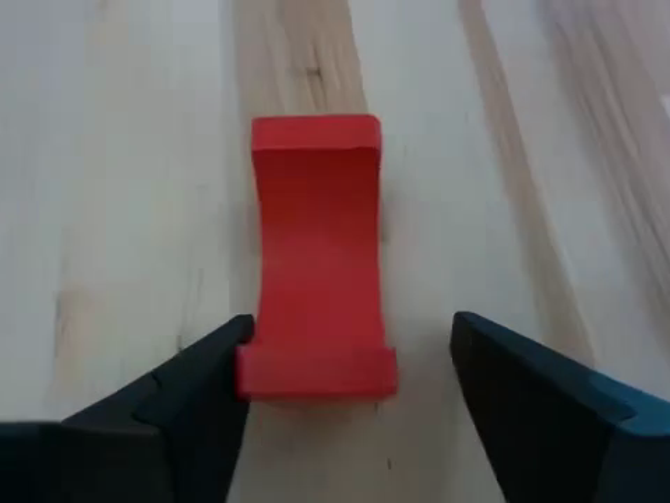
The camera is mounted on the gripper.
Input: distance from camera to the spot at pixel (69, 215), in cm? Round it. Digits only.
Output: 12
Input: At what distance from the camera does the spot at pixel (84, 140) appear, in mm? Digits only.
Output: 132
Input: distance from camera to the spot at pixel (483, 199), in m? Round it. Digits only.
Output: 0.12
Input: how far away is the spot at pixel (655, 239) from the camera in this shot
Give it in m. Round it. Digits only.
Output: 0.12
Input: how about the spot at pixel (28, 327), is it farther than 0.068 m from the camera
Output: Yes.
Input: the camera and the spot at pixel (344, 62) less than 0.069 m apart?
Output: No.
